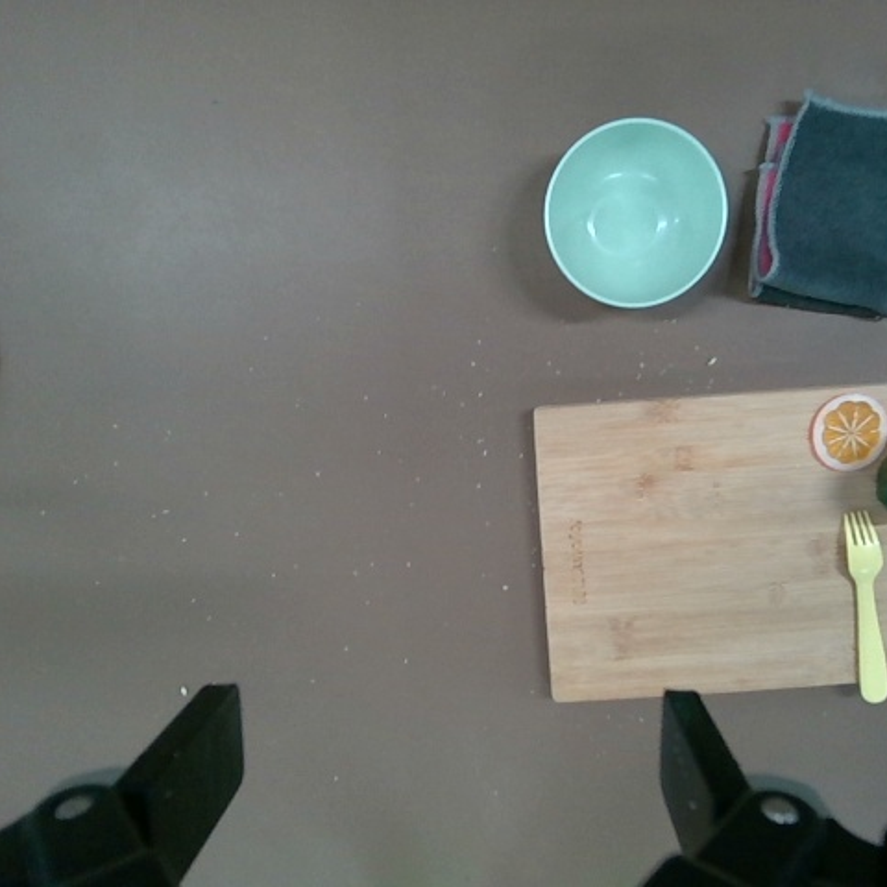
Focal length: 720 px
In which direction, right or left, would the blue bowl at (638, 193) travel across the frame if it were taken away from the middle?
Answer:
Right.
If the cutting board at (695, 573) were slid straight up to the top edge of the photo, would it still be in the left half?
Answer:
No.
